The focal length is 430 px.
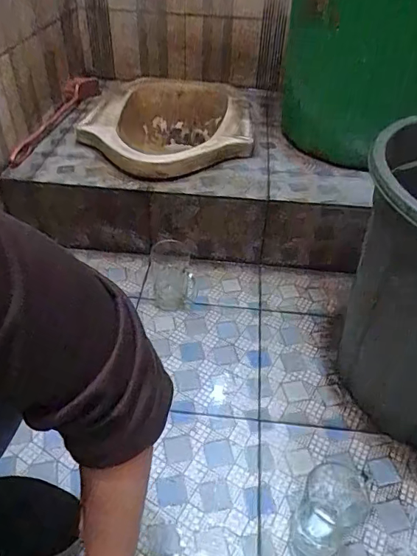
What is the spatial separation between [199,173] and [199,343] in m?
0.359

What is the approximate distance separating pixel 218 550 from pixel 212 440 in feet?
0.490

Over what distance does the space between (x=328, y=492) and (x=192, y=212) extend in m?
0.571

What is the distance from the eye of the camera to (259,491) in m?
0.619

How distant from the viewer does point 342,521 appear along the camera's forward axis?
590 millimetres

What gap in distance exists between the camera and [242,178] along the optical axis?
922mm

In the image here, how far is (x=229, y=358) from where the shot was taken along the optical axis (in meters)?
0.794

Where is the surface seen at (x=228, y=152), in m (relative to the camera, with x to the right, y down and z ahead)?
(0.044, -0.274, 0.949)

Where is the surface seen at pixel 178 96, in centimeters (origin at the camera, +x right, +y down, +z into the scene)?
(-8.6, -52.2, 124.8)

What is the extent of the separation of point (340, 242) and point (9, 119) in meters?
0.728

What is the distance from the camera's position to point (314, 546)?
56.7 cm

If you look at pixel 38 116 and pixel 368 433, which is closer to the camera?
pixel 368 433

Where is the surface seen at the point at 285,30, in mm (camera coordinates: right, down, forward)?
(192, -615, 1082)

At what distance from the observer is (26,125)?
3.200 ft

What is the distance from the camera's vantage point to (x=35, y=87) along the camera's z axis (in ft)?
3.315

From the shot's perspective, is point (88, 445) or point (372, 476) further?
point (372, 476)

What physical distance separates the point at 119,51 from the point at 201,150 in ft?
1.940

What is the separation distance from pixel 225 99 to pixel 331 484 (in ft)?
3.113

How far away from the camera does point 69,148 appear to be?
102.9 cm

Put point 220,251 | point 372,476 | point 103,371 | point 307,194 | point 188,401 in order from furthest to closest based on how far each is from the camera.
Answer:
1. point 220,251
2. point 307,194
3. point 188,401
4. point 372,476
5. point 103,371

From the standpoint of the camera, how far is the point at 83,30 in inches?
49.12

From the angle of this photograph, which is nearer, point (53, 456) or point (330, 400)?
point (53, 456)

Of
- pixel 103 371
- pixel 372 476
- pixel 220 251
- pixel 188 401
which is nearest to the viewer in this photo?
pixel 103 371
